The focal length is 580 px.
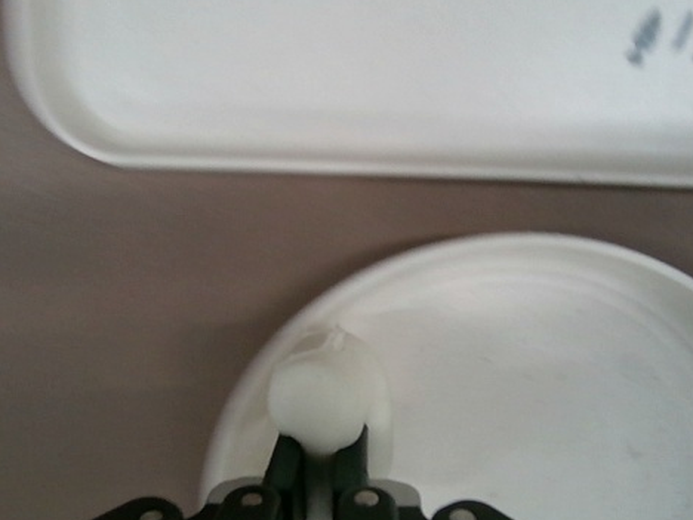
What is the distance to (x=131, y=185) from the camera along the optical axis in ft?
0.62

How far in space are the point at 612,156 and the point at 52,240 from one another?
0.18 meters

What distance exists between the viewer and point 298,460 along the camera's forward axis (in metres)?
0.14

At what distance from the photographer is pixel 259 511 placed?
11.4 centimetres

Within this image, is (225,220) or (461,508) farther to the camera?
(225,220)

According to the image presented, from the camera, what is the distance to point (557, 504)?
20.1 centimetres

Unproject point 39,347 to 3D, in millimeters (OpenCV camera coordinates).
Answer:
(-107, 30, 200)

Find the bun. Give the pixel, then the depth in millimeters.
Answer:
(323, 399), 141 millimeters

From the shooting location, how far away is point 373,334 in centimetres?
18.9

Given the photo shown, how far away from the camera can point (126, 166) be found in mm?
187

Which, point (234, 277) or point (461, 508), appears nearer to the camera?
point (461, 508)

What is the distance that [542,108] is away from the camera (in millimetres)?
175

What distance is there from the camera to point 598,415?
194 millimetres

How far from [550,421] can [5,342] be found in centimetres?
19.1

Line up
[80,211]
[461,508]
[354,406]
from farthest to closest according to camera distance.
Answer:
[80,211] > [354,406] > [461,508]

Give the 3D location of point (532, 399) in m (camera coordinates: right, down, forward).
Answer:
(0.064, 0.048, 0.194)

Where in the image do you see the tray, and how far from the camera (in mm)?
(473, 34), 172 mm

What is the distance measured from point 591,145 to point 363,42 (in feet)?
0.25

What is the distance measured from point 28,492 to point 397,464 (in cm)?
13.6
